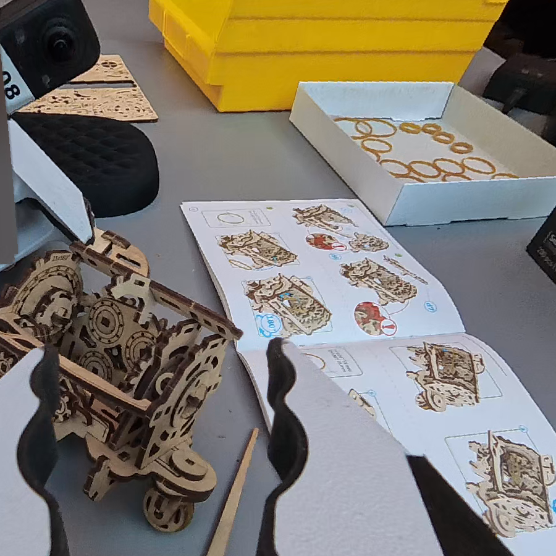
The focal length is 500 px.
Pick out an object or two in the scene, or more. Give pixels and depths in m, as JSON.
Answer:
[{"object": "yellow bin", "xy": [314, 13], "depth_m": 0.501}, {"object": "loose wooden stick", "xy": [218, 539], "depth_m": 0.179}, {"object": "open instruction booklet", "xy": [398, 372], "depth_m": 0.275}, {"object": "wooden parts sheet", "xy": [96, 96], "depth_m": 0.494}, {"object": "wooden model", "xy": [115, 359], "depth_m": 0.178}]

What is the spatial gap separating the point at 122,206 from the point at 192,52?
0.774 ft

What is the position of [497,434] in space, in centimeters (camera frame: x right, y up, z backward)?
(10.3, -7.9, -25.9)

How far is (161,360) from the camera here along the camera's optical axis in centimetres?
15.7

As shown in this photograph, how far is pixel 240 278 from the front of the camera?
0.999 feet

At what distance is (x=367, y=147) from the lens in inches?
20.37

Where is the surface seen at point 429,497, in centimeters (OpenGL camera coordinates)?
(2.5, -3.7, -8.4)

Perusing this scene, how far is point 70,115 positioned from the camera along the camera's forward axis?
412mm

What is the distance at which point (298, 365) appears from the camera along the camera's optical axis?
12.1 cm

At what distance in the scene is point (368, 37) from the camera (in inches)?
21.36

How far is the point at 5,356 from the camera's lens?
17.3 centimetres

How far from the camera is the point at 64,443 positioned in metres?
0.20
